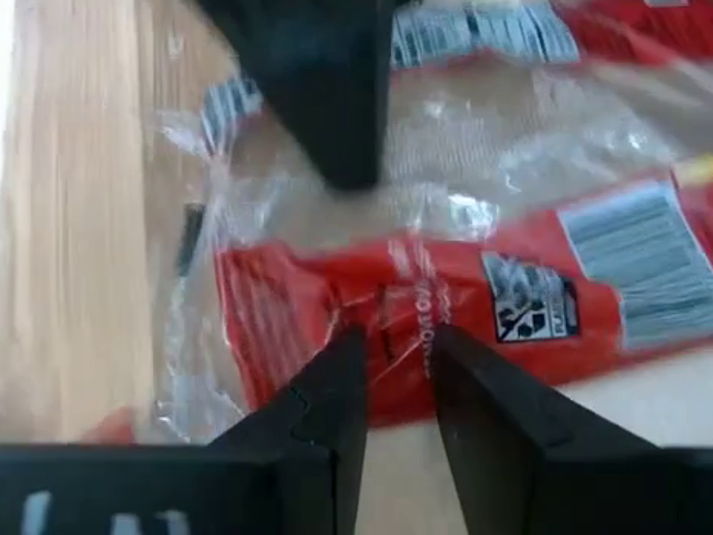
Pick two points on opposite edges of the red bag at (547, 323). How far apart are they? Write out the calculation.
Real size: about 3.9 cm
Edges: (526, 218), (559, 382)
Apparent size = sqrt((559 - 526)^2 + (382 - 218)^2) = 167 px
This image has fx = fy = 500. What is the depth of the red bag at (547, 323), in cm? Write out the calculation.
Depth = focal length * real size / apparent size = 500 * 3.9 / 167 = 11.7 cm
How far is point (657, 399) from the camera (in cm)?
11.2
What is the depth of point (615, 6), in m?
0.15
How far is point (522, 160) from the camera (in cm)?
13.1
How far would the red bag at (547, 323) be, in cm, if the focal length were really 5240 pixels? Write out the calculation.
Depth = focal length * real size / apparent size = 5240 * 3.9 / 167 = 122.4 cm
